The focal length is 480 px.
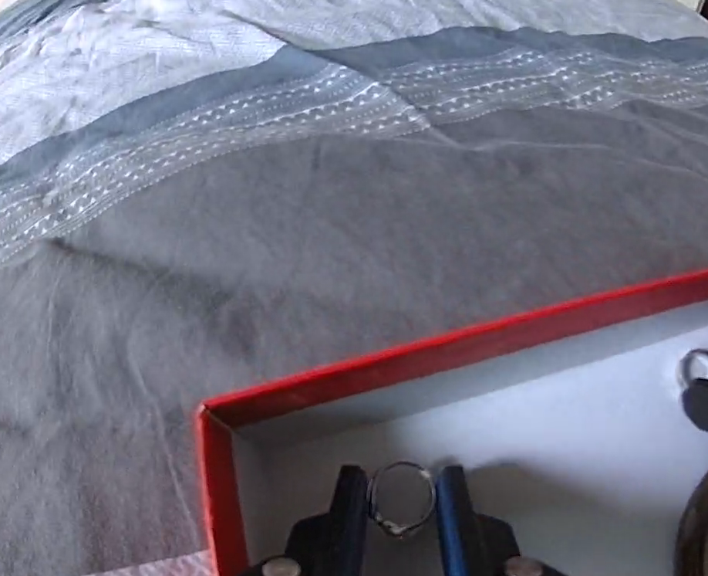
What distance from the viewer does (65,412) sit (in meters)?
0.135

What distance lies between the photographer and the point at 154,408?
0.135 m

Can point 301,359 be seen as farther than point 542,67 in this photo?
No

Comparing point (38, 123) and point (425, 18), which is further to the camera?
point (425, 18)

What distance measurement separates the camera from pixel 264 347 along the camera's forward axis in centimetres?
14.6

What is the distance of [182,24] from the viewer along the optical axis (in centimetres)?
33.5

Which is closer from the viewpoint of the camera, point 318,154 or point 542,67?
point 318,154

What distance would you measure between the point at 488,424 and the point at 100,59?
389mm

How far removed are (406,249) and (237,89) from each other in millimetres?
156

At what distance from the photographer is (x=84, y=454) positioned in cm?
12.6

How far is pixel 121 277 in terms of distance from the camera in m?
0.168

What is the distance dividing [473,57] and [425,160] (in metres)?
0.121

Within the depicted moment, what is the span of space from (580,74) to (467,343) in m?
0.253

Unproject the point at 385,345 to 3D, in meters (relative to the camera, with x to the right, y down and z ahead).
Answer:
(0.009, 0.017, 0.143)

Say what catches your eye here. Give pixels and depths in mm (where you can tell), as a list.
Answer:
- small silver ring (399, 509)
- red-walled box (485, 330): 97 mm
- dark brown bangle (697, 531)

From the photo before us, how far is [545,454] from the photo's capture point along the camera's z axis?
0.383 ft

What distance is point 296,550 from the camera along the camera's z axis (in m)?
0.081

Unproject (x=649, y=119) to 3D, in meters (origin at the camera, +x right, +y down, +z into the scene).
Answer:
(0.170, -0.107, 0.230)
